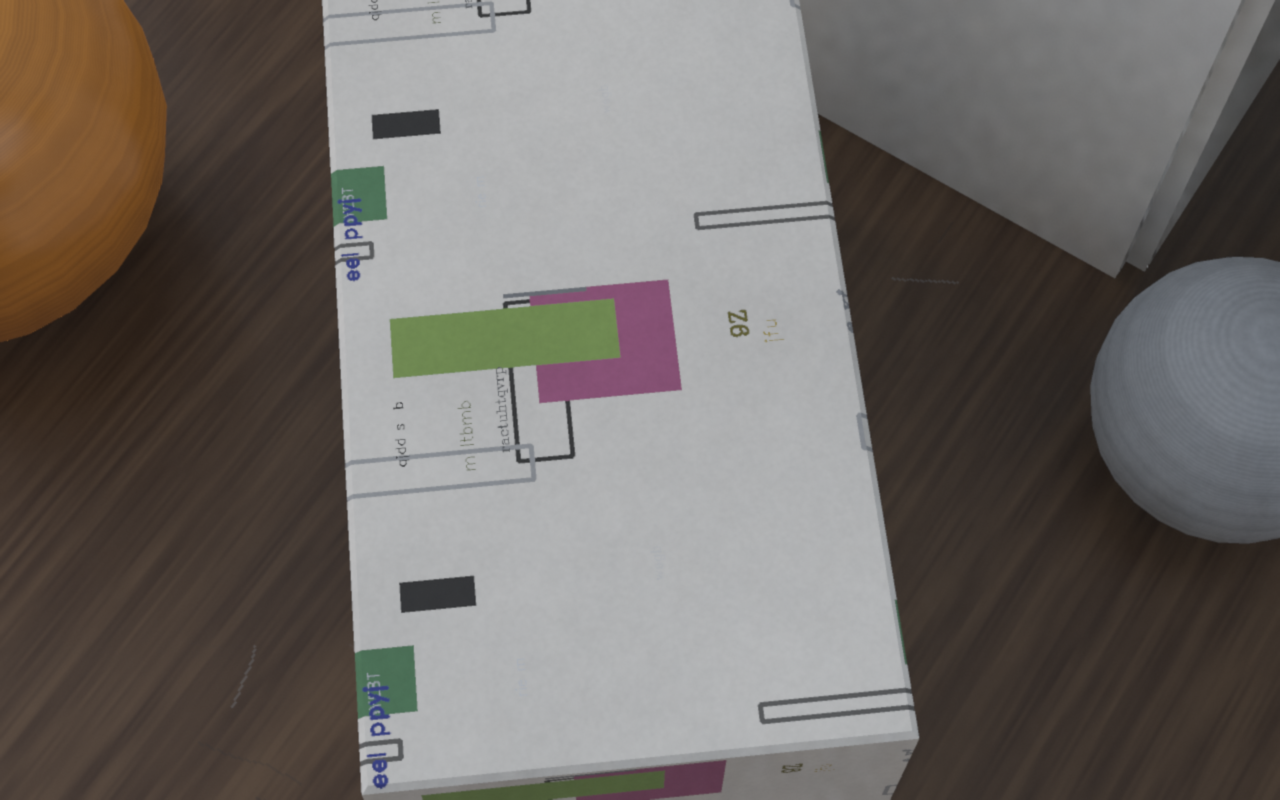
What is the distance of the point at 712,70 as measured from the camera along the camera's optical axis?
0.913 feet

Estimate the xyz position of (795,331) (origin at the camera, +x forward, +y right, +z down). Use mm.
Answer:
(262, 20, -9)

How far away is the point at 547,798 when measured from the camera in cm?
24.9

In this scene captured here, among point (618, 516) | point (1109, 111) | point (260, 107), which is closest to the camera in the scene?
point (618, 516)

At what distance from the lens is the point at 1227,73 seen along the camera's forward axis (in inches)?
11.54

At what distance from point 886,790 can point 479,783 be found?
0.182 ft

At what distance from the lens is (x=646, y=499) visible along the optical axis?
0.253 metres

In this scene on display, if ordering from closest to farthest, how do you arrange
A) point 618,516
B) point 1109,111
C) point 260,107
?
point 618,516, point 1109,111, point 260,107

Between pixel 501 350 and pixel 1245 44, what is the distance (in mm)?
112

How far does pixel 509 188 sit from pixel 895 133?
99 mm

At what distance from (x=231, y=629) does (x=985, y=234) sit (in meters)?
0.139

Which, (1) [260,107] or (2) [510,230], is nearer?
(2) [510,230]

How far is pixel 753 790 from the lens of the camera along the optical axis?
10.10 inches

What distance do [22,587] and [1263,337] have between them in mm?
189

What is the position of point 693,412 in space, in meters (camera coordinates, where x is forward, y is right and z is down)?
(0.258, 0.007, 0.002)

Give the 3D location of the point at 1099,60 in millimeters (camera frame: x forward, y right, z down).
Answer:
(301, 66, -49)

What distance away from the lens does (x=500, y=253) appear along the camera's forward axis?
0.267 m

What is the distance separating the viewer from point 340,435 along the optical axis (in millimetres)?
333

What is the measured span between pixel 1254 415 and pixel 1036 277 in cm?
6.2

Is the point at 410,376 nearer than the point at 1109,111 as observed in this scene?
Yes

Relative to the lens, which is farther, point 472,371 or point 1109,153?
point 1109,153

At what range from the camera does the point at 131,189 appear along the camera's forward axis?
311 millimetres

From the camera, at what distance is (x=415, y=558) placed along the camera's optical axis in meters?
0.250
